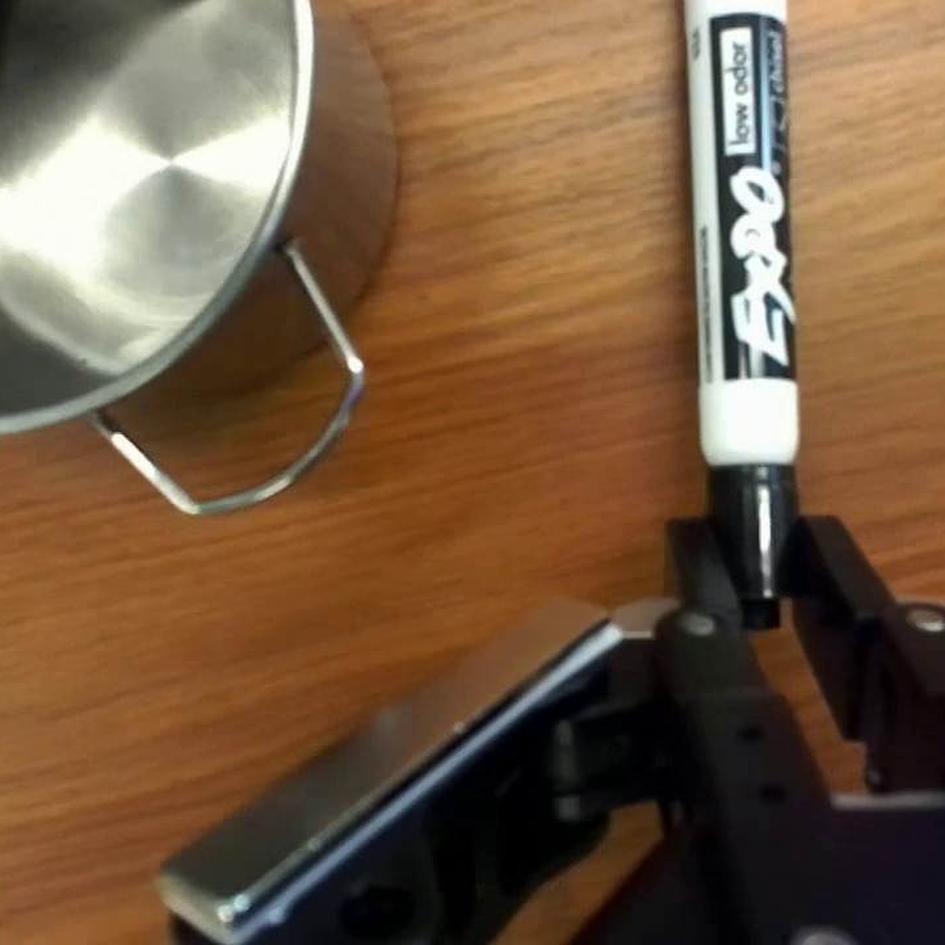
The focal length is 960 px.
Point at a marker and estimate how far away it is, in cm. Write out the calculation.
Pixel: (761, 496)
Edge pixels: (697, 314), (794, 310)
Span in the image = √((794 − 697)² + (314 − 310)²) = 97 px
Real span ≈ 1.7 cm
Distance from the camera = focal length × real span / span in the image = 960 × 1.7 / 97 = 16.8 cm
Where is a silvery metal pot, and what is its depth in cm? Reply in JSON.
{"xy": [160, 106], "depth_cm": 18.6}
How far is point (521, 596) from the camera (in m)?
0.203
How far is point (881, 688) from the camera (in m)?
0.125
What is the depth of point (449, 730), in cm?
10.6
